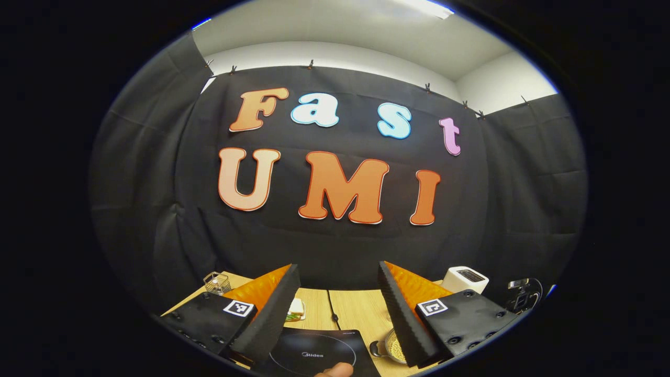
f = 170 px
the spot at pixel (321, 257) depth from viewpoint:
650 mm.
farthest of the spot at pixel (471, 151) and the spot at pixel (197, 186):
The spot at pixel (471, 151).
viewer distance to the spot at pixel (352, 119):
742 mm.
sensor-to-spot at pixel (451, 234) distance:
704 mm.
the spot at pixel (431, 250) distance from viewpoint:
686 mm.
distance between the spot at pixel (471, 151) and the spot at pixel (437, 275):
885 mm.
